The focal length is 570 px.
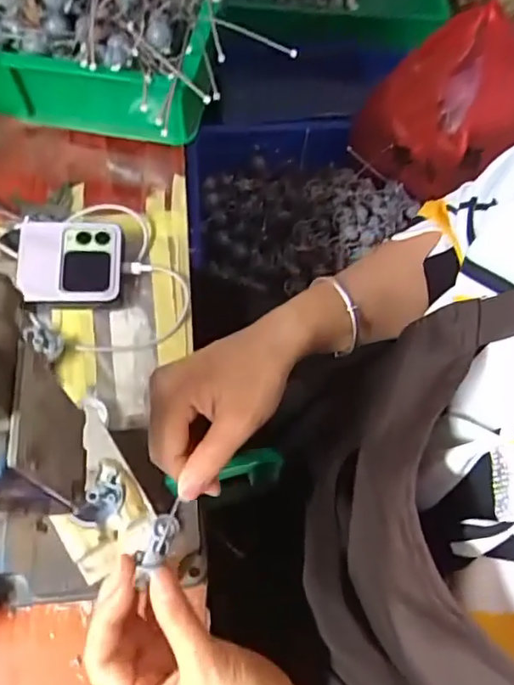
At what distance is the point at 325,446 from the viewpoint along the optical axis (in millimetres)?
598

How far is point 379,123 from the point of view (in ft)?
3.36

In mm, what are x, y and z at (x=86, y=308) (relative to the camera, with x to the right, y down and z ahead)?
(-149, -29, 504)

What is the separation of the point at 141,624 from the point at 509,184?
0.34m

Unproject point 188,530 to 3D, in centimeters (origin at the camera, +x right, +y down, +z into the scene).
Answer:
(-4.8, 13.1, 39.6)

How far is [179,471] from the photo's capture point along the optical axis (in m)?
0.34

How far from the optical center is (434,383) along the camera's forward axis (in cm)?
29.8

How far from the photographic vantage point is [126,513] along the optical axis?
0.38 m

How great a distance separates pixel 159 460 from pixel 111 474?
6.6cm

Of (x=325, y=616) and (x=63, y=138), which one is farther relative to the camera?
(x=63, y=138)

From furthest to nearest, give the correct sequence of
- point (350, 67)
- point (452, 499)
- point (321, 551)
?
point (350, 67), point (321, 551), point (452, 499)

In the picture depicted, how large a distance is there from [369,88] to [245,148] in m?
0.43

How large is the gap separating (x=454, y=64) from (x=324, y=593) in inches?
33.66

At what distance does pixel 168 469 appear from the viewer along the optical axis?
0.34 metres

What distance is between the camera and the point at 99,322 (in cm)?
50.6

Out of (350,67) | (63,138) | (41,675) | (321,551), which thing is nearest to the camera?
(41,675)

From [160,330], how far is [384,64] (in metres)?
1.17

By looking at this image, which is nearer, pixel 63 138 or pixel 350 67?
pixel 63 138

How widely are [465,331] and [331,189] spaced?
0.80 m

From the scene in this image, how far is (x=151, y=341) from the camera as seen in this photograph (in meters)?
0.50

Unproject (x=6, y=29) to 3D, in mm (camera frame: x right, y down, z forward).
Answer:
(-245, -305, 579)

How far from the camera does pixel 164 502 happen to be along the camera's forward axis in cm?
40.0

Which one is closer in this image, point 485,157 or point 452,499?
point 452,499
